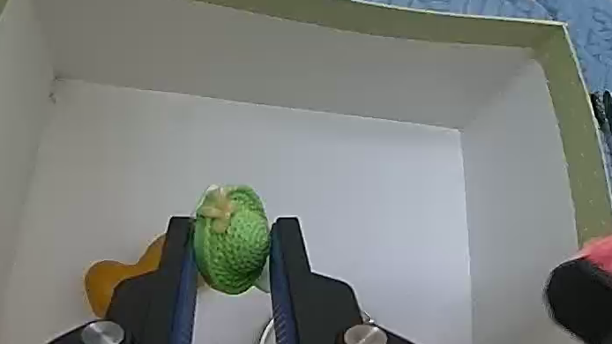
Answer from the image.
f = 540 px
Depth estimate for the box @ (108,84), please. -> 285 mm
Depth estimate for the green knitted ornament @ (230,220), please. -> 112 mm
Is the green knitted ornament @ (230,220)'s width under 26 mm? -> yes
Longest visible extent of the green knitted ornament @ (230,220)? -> 23 mm
